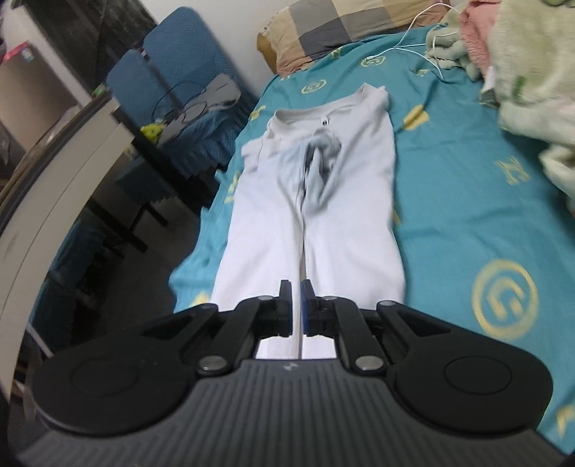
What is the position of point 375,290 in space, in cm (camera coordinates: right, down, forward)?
(7.6, 6.2, 23.1)

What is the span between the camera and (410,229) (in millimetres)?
276

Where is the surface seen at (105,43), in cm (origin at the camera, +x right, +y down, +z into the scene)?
(-120.2, -115.7, 109.7)

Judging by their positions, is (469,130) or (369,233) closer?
(369,233)

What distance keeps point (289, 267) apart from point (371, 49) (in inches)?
27.44

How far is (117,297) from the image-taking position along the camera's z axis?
1333 mm

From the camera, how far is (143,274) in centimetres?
132.7

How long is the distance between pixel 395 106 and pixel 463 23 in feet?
0.878

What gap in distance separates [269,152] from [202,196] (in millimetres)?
572

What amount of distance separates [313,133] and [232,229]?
9.31 inches

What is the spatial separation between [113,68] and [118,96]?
181 mm

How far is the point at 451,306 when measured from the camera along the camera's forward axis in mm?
210

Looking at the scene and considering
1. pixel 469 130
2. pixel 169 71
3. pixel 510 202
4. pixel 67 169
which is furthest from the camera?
pixel 169 71

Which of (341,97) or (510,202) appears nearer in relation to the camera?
(510,202)

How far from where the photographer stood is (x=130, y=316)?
1.159 meters

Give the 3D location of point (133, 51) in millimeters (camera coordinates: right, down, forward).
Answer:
(-845, -911, 1015)

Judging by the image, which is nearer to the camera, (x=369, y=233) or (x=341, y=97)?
(x=369, y=233)

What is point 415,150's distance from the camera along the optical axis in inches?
13.84

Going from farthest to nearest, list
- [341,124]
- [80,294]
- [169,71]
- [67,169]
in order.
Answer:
1. [80,294]
2. [169,71]
3. [67,169]
4. [341,124]

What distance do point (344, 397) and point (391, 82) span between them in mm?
612

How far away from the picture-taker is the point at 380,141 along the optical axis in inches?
14.55

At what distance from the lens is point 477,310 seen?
7.64 inches

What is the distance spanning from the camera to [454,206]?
0.271m
